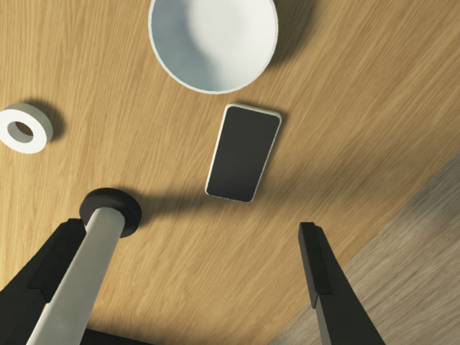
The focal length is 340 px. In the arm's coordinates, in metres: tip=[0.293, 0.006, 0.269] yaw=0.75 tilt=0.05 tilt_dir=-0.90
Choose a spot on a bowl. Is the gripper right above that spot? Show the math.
Bowl: pixel (213, 41)
Where the gripper would land: (224, 28)
Offset right in the image ~ -0.012 m
Offset up in the image ~ -0.012 m
Image right, in the arm's axes = (cos(yaw), sin(yaw)) = (cos(0.75), sin(0.75)) = (0.732, 0.682)
Image up, in the arm's axes = (-sin(yaw), cos(yaw)) = (-0.682, 0.732)
Move = offset right * image right + offset up * image up = -0.012 * (0.732, 0.682) + (-0.012) * (-0.682, 0.732) = (-0.001, -0.017) m
New position = tip + move = (0.293, 0.006) + (-0.001, -0.017) = (0.292, -0.011) m
Length of the move = sqrt((-0.001)**2 + (-0.017)**2) = 0.017 m
Lined up (within 0.02 m)? 0.017 < 0.02, so yes
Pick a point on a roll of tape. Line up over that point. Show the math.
Roll of tape: pixel (30, 118)
Where the gripper would land: (224, 28)
Offset right in the image ~ -0.238 m
Offset up in the image ~ -0.104 m
Image right, in the arm's axes = (cos(yaw), sin(yaw)) = (cos(0.75), sin(0.75)) = (0.732, 0.682)
Image up, in the arm's axes = (-sin(yaw), cos(yaw)) = (-0.682, 0.732)
Move = offset right * image right + offset up * image up = -0.238 * (0.732, 0.682) + (-0.104) * (-0.682, 0.732) = (-0.103, -0.238) m
New position = tip + move = (0.293, 0.006) + (-0.103, -0.238) = (0.190, -0.232) m
Length of the move = sqrt((-0.103)**2 + (-0.238)**2) = 0.259 m
Lined up before moving (within 0.02 m)? 0.259 >= 0.02, so no
